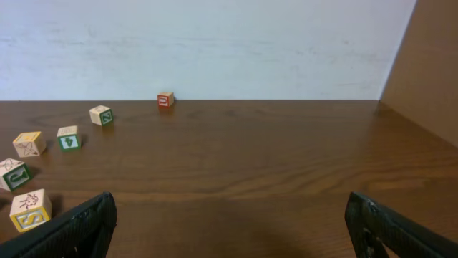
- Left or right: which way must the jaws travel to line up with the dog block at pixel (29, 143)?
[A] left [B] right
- A
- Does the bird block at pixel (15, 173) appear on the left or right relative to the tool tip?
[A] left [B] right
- A
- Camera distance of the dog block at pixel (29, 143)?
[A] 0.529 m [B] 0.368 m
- B
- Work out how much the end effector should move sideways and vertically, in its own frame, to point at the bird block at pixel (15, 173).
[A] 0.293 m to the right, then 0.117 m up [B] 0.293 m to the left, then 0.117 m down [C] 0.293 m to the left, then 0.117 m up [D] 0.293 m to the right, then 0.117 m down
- B
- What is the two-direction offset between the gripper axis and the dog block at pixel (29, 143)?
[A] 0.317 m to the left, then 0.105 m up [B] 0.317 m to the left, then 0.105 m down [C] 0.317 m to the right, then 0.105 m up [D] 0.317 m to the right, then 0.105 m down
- B
